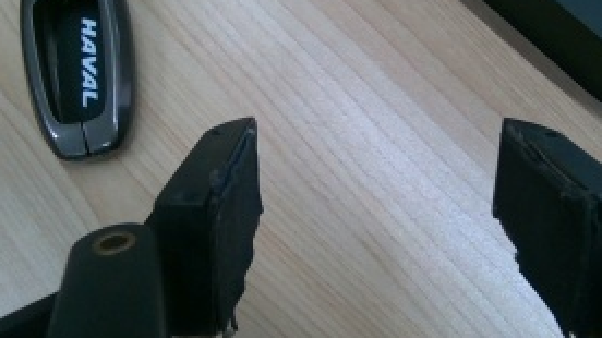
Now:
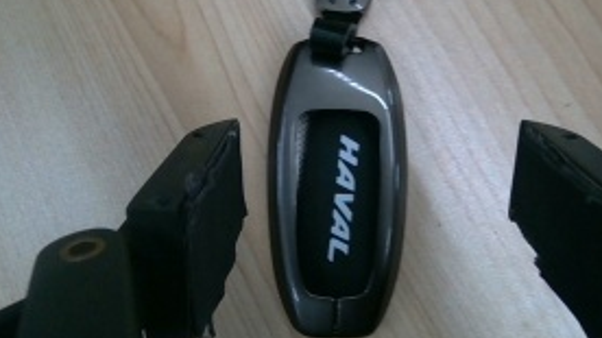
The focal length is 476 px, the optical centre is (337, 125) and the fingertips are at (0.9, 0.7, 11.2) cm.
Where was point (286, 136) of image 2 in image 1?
[29, 20]
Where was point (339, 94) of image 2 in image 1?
out of view
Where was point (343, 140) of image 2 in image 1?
[84, 21]
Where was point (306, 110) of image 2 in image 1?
out of view
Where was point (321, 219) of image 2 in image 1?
[74, 77]
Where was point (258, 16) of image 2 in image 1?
out of view
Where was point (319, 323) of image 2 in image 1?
[74, 145]
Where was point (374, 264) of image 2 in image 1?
[112, 98]
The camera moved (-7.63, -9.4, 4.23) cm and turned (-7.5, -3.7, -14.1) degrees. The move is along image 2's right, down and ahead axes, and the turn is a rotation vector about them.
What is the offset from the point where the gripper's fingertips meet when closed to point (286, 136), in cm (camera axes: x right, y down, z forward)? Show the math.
Match in image 1: (29, 20)
Lens distortion: small
Without the rotation = (29, 20) rotated by (7.5, 3.7, 14.1) degrees = (100, -112)
Shift in y = -112 - 136 = -248 px
Pixels from centre = -112 - 125 = -237 px
Depth = (focal length * move down - pixels from centre * move ahead) / shift = (476 * (-9.4) - (-237) * 4.23) / (-248) = (-4474.4 - (-1002.51)) / (-248) = -3471.89 / (-248) = 14.0 cm
Right of the camera = (x - centre x) * depth / focal length = (286 - 337) * 14.0 / 476 = -1.5 cm
Down from the camera = (y - centre y) * depth / focal length = (136 - 125) * 14.0 / 476 = 0.3 cm
Offset = (right, down, depth) - fingertips = (-1.5, 0.3, 14.0) - (0.9, 0.7, 11.2) = (-2.4, -0.4, 2.8) cm
If I closed now, would that point be between the fingertips? no
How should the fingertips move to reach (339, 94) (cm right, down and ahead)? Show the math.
Match in image 1: out of view, so can't triangulate
Depth ≈ 13.8 cm
Right of the camera = (x - centre x) * depth / focal length = (339 - 337) * 13.8 / 476 = 0.1 cm
Down from the camera = (y - centre y) * depth / focal length = (94 - 125) * 13.8 / 476 = -0.9 cm
Offset = (right, down, depth) - fingertips = (0.1, -0.9, 13.8) - (0.9, 0.7, 11.2) = (-0.8, -1.6, 2.6) cm
If I closed now, would that point be between the fingertips? no
